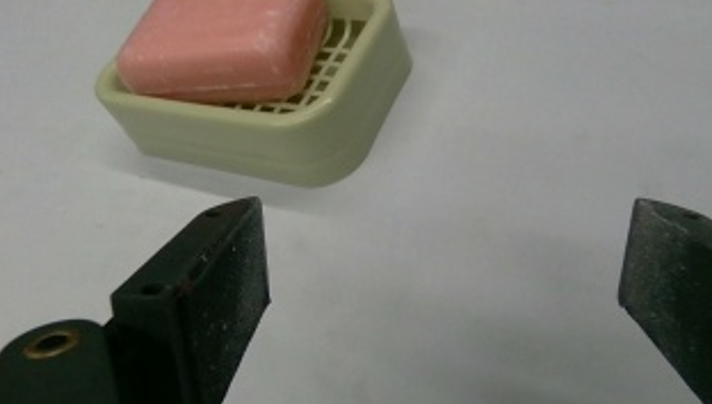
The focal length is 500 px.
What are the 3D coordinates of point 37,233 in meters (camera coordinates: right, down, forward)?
(-0.138, 0.014, 0.229)

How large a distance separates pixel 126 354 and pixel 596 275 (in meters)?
0.128

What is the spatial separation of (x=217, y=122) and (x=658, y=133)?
0.521 feet

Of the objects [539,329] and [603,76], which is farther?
[603,76]

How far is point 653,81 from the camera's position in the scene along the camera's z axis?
0.588ft

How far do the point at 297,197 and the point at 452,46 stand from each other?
0.324 feet

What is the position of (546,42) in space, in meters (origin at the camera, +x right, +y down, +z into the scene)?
(0.082, -0.069, 0.207)

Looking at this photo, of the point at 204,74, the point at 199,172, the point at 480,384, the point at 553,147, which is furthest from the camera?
the point at 199,172

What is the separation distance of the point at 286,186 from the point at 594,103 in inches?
4.87

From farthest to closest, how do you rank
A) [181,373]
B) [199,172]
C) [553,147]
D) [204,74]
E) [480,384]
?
1. [199,172]
2. [204,74]
3. [553,147]
4. [480,384]
5. [181,373]

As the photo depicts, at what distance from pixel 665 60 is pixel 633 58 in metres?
0.012

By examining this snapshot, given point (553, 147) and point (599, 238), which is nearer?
point (599, 238)

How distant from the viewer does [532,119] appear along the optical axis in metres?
0.185

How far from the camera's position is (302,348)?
0.160 metres

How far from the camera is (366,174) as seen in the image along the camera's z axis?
0.635 ft

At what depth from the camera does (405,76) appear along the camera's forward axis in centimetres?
21.6

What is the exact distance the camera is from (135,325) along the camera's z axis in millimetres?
68

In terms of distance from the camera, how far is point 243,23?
196 mm

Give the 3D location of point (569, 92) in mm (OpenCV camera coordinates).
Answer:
(84, -43, 188)

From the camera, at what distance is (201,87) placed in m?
0.203

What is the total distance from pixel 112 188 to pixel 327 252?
0.115 metres

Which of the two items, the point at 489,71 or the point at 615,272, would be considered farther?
the point at 489,71

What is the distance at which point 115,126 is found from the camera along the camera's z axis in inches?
10.22
